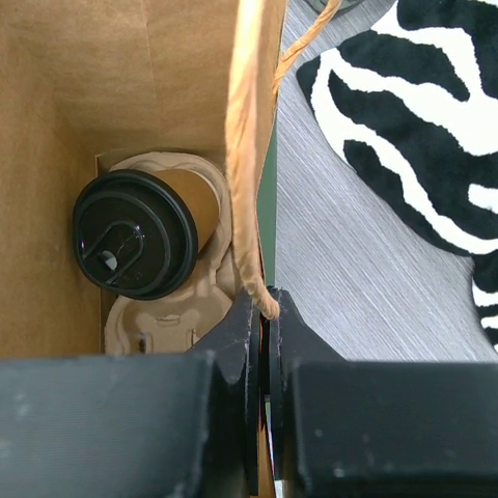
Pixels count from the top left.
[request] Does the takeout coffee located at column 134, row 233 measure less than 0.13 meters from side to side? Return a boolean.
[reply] true
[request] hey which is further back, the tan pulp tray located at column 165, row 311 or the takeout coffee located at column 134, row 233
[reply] the tan pulp tray
